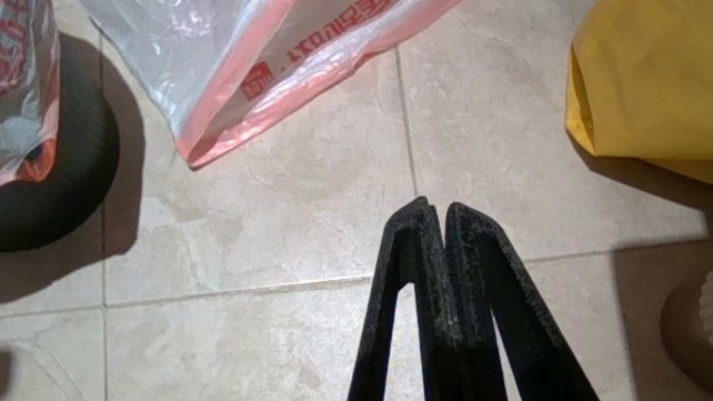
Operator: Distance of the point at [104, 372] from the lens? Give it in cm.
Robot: Around 65.5 centimetres.
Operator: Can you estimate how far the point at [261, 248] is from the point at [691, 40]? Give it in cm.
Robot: Just about 41.0 centimetres.
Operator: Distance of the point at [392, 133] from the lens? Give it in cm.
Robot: About 71.7 centimetres.
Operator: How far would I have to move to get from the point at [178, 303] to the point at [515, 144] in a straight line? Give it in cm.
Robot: The distance is about 36.0 centimetres.
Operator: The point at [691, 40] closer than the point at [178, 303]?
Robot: Yes.
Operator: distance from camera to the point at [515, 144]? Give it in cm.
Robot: Somewhere near 70.8 centimetres.
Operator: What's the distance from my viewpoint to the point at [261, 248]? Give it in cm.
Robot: Around 68.7 centimetres.
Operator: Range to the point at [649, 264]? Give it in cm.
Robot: About 67.0 centimetres.
